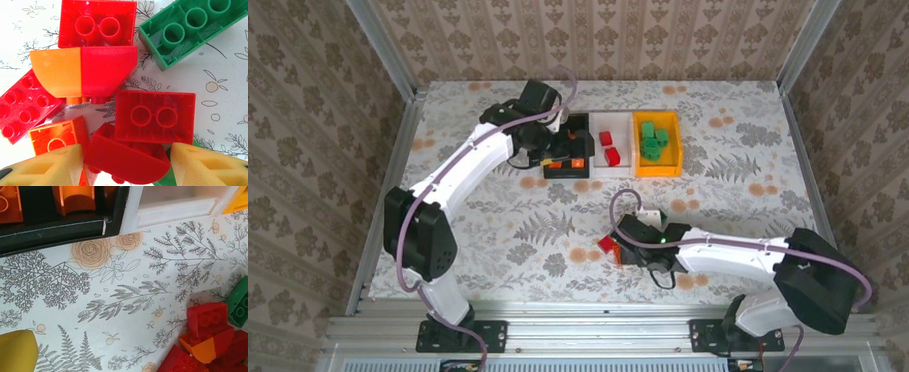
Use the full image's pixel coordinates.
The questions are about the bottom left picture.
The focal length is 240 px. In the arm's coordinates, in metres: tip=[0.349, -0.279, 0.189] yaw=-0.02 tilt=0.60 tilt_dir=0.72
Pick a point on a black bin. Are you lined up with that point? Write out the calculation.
Black bin: pixel (43, 234)
Where the gripper would land if it went straight down: (79, 276)
Offset right in the picture ≈ -0.034 m
Offset up in the picture ≈ 0.042 m
Picture right, in the arm's axes = (cos(yaw), sin(yaw)) = (cos(-0.02), sin(-0.02)) = (1.000, -0.020)
Picture up, in the arm's axes = (-sin(yaw), cos(yaw)) = (0.020, 1.000)
Move = offset right * picture right + offset up * picture up = -0.034 * (1.000, -0.020) + 0.042 * (0.020, 1.000) = (-0.033, 0.043) m
Goal = tip + move = (0.349, -0.279) + (-0.033, 0.043) = (0.316, -0.236) m
Length of the move = sqrt((-0.033)^2 + 0.043^2) = 0.054 m
Lined up (within 0.02 m)? 0.054 >= 0.02, so no
